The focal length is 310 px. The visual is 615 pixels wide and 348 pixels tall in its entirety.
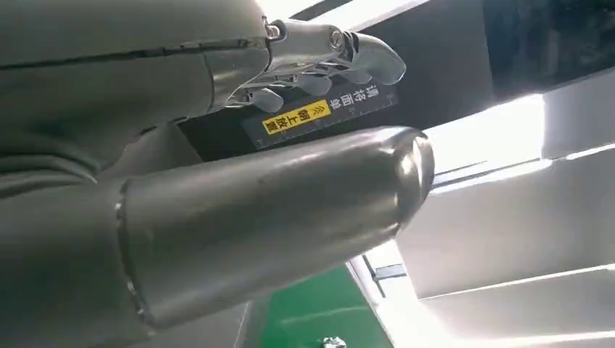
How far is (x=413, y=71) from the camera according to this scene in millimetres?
307

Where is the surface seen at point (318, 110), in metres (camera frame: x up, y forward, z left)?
(0.071, 0.339, -0.006)

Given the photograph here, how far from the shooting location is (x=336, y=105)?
33.4 cm

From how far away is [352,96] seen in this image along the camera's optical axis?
1.072ft

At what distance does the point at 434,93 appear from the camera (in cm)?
31.7

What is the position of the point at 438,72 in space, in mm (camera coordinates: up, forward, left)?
(102, 306, -123)

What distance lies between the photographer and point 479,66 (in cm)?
29.9

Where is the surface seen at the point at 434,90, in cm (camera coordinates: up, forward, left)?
(8.6, 31.5, -12.3)

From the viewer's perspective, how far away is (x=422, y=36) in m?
0.29

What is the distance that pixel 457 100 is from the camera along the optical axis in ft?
1.04

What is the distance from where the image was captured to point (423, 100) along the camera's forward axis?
0.32 meters

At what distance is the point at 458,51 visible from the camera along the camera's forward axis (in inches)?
11.54
